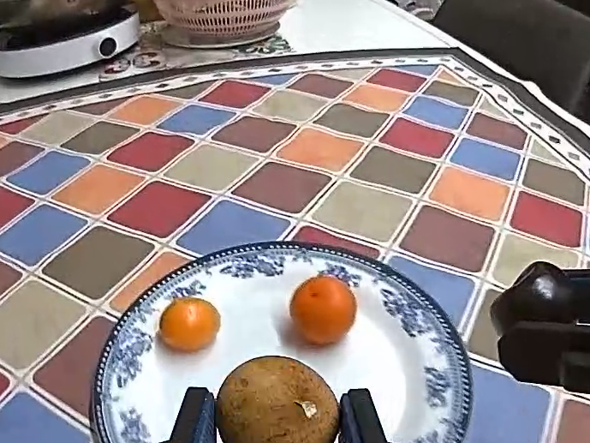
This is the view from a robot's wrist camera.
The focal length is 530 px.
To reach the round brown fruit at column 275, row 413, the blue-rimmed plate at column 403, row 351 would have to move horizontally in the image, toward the left.
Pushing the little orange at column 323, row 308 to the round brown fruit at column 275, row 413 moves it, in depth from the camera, closer
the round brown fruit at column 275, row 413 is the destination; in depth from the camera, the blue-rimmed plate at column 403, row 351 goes closer
